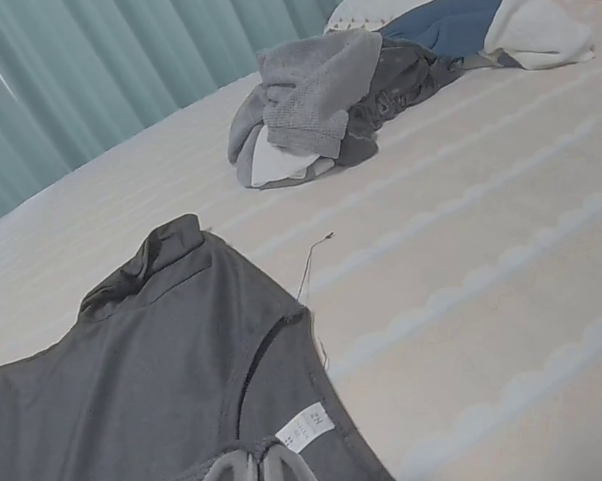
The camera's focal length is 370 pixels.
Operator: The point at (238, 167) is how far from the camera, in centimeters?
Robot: approx. 48.9 cm
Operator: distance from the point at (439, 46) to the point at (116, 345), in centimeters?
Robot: approx. 55.5 cm
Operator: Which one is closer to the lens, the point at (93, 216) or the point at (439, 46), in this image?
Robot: the point at (439, 46)
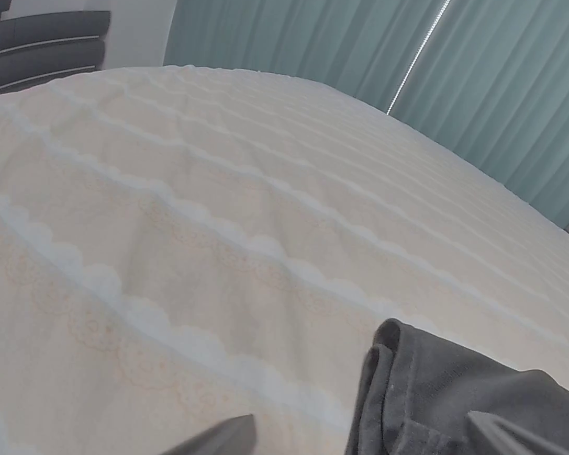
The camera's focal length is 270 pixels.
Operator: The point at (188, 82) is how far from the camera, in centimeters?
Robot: approx. 47.1 cm
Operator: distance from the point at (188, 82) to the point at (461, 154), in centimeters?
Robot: approx. 140.8 cm
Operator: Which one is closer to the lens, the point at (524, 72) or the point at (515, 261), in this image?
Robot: the point at (515, 261)
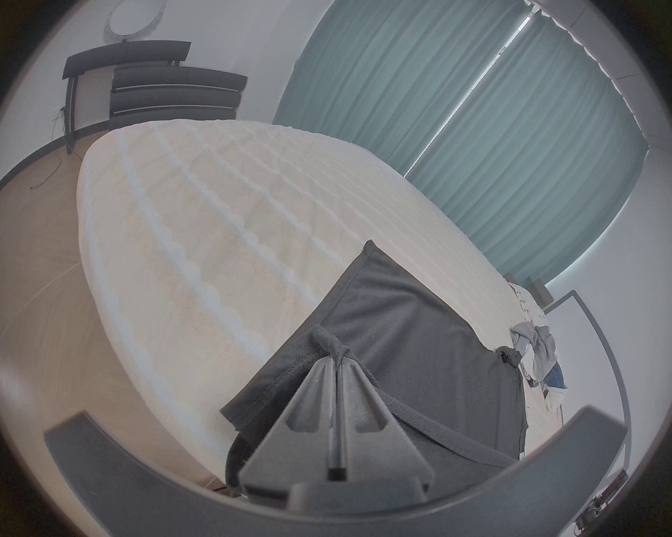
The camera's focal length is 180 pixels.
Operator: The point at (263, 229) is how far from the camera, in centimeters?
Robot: approx. 21.0 cm
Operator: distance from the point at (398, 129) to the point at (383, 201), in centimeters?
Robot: approx. 130.8 cm
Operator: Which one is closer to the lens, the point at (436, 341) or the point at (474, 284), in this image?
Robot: the point at (436, 341)
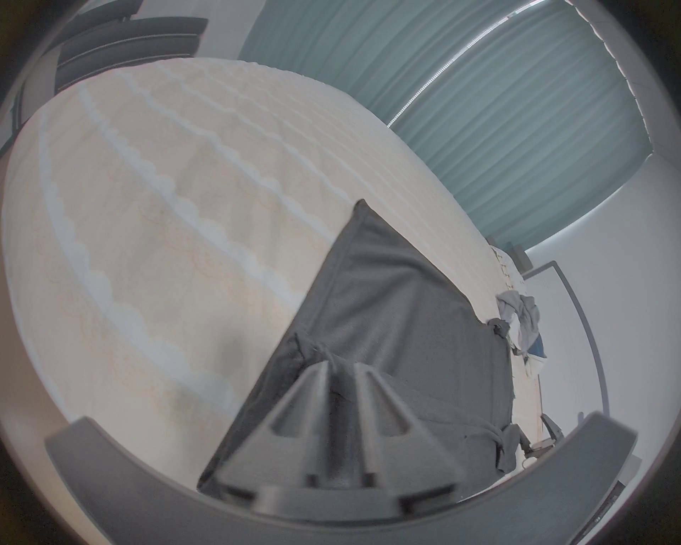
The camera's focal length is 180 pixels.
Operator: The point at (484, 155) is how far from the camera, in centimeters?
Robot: approx. 101.6 cm
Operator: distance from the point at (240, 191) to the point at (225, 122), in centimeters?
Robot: approx. 12.3 cm
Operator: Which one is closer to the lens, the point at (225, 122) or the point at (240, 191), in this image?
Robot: the point at (240, 191)
